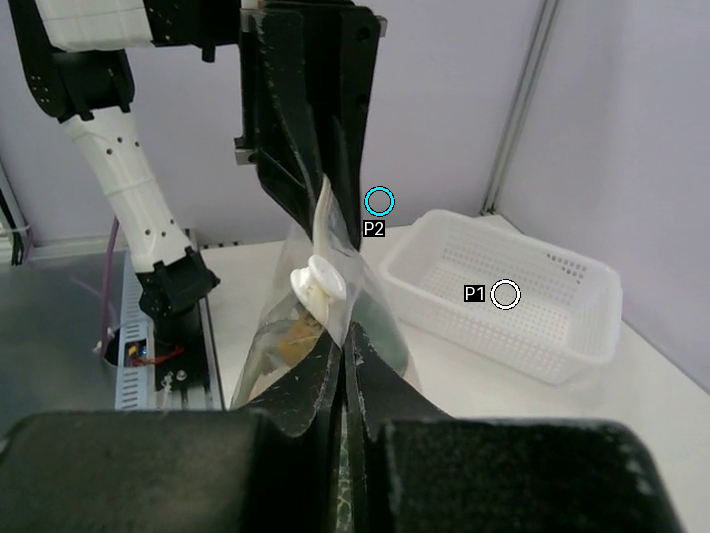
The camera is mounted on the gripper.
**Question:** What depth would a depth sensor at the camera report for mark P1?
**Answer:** Looks like 80.7 centimetres.

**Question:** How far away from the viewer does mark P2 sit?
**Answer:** It's 101.5 centimetres away.

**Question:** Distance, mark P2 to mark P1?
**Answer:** Roughly 36.6 centimetres.

